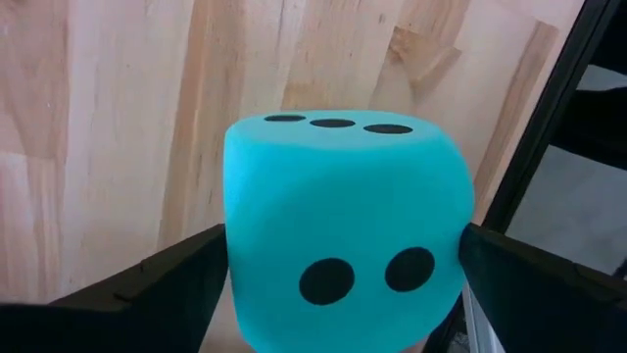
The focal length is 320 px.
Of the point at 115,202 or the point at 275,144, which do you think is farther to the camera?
the point at 115,202

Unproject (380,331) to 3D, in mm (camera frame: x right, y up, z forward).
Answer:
(20, -47, 98)

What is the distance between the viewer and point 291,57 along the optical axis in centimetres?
14.3

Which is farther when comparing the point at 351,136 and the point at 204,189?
the point at 204,189

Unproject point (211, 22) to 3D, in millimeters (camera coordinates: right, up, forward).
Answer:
(-44, 66, 133)

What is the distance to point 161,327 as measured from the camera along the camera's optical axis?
0.223 feet

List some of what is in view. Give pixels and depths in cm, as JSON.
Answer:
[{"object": "teal die", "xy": [338, 186], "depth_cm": 8.0}]

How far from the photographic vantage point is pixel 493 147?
0.18 m

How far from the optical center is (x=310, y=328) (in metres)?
0.09

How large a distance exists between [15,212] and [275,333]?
0.14m

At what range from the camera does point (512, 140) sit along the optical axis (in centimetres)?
17.6

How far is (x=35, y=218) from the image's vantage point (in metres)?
0.15

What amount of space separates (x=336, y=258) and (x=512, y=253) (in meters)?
0.04

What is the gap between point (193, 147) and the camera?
0.15 metres

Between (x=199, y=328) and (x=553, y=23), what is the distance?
205mm

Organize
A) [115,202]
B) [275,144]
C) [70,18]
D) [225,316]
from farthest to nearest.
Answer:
[225,316] > [115,202] > [70,18] > [275,144]

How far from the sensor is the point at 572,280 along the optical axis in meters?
0.07

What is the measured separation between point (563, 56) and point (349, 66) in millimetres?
116
